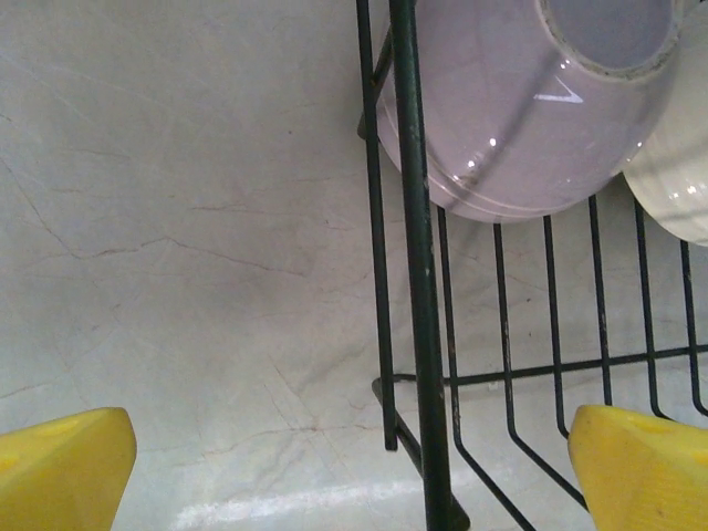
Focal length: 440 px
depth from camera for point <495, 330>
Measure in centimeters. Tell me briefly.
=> Along the camera's viewing axis, point <495, 330> is 21.0 cm out.
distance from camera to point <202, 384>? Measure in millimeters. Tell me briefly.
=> From the viewpoint of this photo, point <202, 384> is 179 mm away.
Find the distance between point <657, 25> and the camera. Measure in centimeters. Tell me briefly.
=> In camera coordinates, point <657, 25> has a depth of 12.6 cm.
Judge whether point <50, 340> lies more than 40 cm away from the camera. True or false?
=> false
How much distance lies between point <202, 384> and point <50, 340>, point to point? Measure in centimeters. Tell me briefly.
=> Between point <202, 384> and point <50, 340>, the distance is 6.1 cm.
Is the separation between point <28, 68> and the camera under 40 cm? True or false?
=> true
